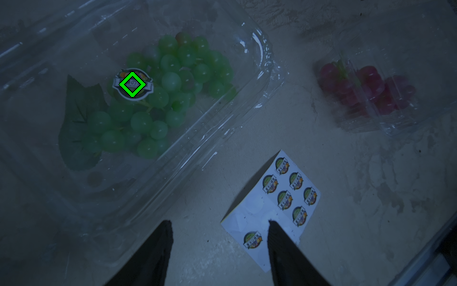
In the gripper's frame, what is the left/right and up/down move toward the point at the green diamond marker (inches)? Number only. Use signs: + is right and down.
-2.3, -2.8
